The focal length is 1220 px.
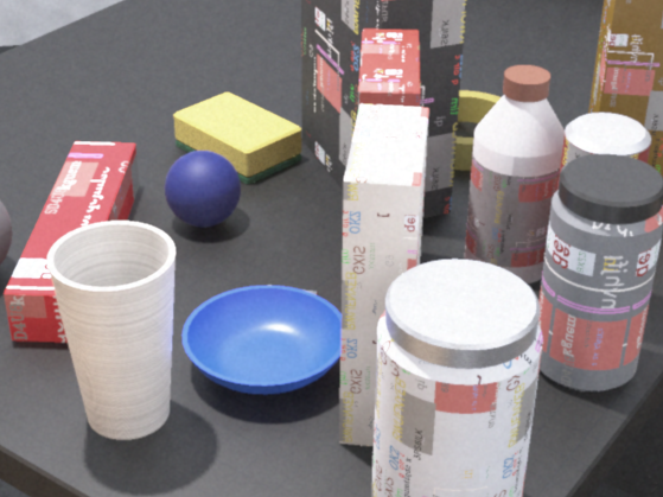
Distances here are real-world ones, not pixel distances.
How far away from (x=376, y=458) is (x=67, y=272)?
0.207 m

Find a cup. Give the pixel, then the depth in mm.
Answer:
(118,322), 660 mm

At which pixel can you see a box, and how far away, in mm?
(376, 246), 637 mm

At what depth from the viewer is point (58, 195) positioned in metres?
0.877

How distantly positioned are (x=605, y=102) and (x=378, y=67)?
0.728 feet

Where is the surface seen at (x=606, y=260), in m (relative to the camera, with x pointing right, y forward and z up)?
(0.157, 0.698, -0.007)

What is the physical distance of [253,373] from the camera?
0.764 meters

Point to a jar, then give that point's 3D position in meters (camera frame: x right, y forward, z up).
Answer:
(599, 269), at (0.154, 0.702, -0.012)

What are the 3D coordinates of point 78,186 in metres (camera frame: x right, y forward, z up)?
(-0.184, 0.887, 0.045)

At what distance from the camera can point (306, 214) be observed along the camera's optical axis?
0.932 metres

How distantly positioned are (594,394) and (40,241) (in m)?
0.379

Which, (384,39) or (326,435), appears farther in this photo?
(384,39)

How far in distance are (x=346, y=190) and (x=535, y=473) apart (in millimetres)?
206

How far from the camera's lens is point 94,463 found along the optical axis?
699 millimetres

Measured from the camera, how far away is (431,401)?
22.85 inches

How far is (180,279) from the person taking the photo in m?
0.857

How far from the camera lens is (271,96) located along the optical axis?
3.618ft

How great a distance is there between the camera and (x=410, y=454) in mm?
605
